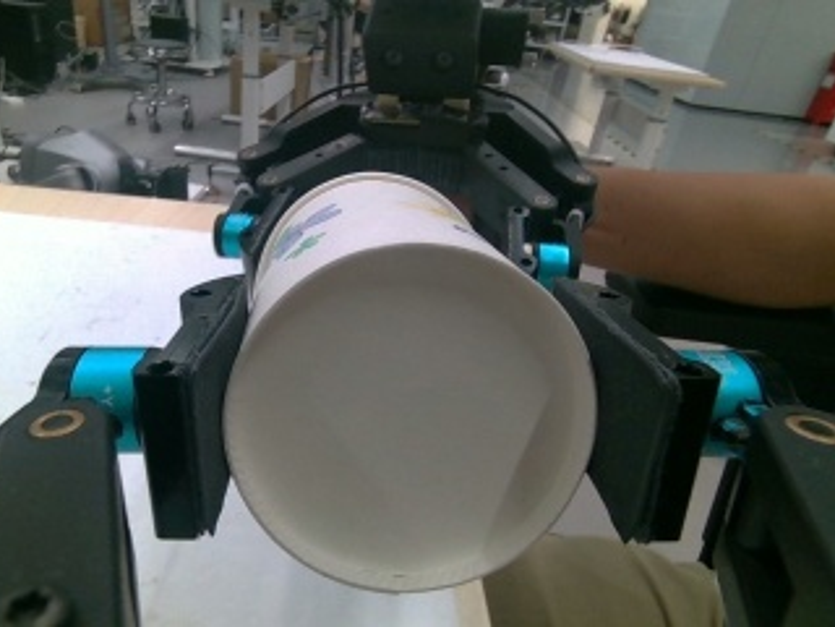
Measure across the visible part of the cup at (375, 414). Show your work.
Actual size ~ 5.1 cm
Edges: (269, 531), (513, 265)
Size in the image = sqrt((513 - 269)**2 + (531 - 265)**2) = 361 px
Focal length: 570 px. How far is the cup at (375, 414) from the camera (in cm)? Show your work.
Distance = focal length * actual size / size in the image = 570 * 5.1 / 361 = 8.1 cm
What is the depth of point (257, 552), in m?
0.240
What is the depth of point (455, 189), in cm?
21.6
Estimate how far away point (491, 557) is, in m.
0.084
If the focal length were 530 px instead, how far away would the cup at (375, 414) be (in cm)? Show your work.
Distance = focal length * actual size / size in the image = 530 * 5.1 / 361 = 7.5 cm
